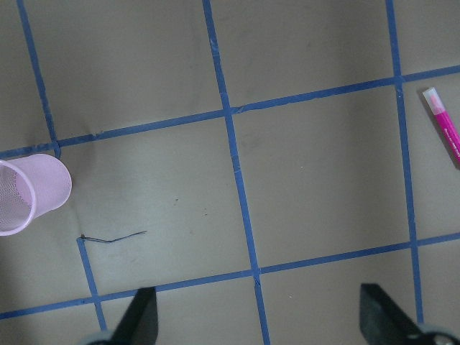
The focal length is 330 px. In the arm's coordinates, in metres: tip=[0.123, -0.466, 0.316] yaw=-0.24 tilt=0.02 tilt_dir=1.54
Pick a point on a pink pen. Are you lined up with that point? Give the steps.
Pink pen: pixel (432, 97)
Spot straight below the gripper: (241, 191)
Error right in the picture ≈ 0.262 m
Error up in the picture ≈ 0.125 m
Picture right, in the arm's axes = (cos(yaw), sin(yaw)) = (cos(-0.24), sin(-0.24)) = (0.971, -0.238)
Picture up, in the arm's axes = (-sin(yaw), cos(yaw)) = (0.238, 0.971)
Move = error right × picture right + error up × picture up = 0.262 × (0.971, -0.238) + 0.125 × (0.238, 0.971) = (0.284, 0.059) m
Goal = tip + move = (0.123, -0.466) + (0.284, 0.059) = (0.407, -0.407) m
Length of the move = √(0.284² + 0.059²) = 0.290 m
Lined up (within 0.02 m)? 0.290 ≥ 0.02, so no
